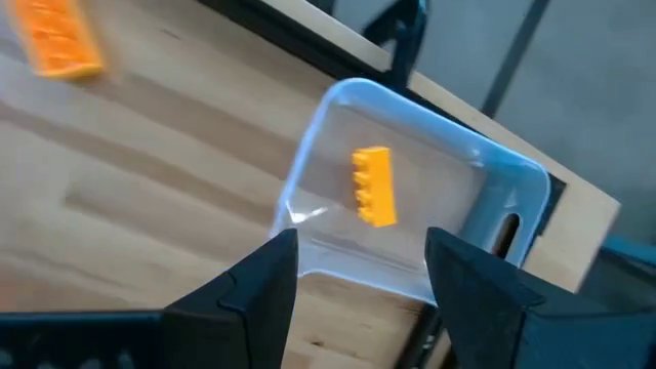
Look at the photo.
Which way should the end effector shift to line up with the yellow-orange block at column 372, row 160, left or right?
Right.
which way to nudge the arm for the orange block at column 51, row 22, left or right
Left.
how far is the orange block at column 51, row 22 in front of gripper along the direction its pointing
Approximately 140 mm.
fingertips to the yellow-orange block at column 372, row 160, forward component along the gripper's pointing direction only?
Approximately 163 mm.
